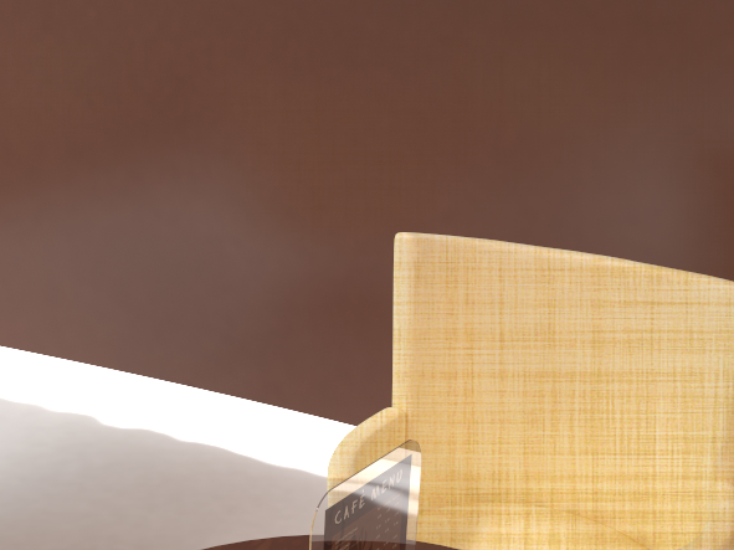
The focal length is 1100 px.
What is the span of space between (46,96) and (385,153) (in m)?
1.21

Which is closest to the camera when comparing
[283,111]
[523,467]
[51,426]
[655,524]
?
[655,524]

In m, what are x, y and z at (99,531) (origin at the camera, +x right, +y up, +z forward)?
(-0.71, -0.68, 2.99)

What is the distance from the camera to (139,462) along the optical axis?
3382 millimetres

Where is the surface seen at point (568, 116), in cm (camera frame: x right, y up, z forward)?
(53, 42, 289)

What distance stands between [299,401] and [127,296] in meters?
0.69

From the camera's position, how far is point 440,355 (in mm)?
2177

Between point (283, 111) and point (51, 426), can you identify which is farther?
point (51, 426)

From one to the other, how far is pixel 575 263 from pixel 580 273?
0.02 m

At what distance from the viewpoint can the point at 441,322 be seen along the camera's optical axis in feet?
7.11

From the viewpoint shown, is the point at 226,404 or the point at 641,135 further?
the point at 226,404

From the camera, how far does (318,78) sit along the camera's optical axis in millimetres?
3225

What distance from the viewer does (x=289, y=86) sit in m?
3.27

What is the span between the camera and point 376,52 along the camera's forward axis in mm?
3123

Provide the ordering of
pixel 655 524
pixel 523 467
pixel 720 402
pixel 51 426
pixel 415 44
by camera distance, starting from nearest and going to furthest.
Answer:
pixel 720 402 < pixel 655 524 < pixel 523 467 < pixel 415 44 < pixel 51 426

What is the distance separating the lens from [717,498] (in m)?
1.86

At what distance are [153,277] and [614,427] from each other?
1929mm

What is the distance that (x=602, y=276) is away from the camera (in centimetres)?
214

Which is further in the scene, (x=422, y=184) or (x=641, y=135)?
(x=422, y=184)

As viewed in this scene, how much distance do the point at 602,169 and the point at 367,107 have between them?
723 millimetres

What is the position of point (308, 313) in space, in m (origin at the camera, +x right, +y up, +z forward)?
(-0.18, -0.12, 3.43)

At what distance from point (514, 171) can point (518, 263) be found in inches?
34.4

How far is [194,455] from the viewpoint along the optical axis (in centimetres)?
344
